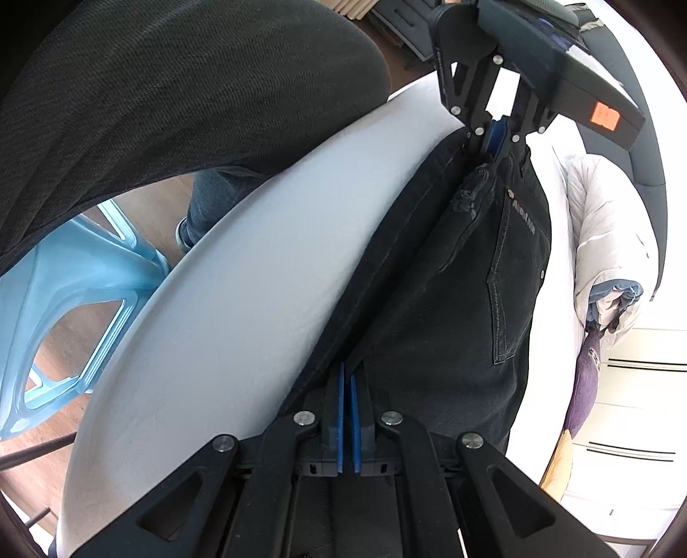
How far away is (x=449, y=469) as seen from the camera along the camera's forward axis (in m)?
0.063

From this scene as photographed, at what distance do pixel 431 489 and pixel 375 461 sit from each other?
0.073ft

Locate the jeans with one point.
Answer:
(451, 279)

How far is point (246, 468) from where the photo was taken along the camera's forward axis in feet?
0.201

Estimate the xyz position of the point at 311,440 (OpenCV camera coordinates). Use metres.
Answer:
(-0.010, 0.045, 0.074)

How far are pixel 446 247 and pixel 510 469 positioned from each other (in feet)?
0.451

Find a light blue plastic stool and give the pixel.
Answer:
[65, 301]

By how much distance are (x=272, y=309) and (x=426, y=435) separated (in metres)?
0.091

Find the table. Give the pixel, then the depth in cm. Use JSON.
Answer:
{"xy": [236, 279], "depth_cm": 12.7}

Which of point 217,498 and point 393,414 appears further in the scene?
point 393,414

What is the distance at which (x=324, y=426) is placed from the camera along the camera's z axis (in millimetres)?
76

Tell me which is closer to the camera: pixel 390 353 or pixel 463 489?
pixel 463 489

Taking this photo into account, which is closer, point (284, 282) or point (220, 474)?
point (220, 474)

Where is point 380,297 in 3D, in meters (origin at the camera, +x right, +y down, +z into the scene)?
(0.021, 0.000, 0.148)

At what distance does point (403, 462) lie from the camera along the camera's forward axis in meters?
0.061

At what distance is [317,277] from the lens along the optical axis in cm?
13.6

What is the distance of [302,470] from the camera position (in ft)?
0.216

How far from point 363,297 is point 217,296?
7.6 centimetres

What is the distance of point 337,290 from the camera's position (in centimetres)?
13.8

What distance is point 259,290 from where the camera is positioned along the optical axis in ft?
0.420
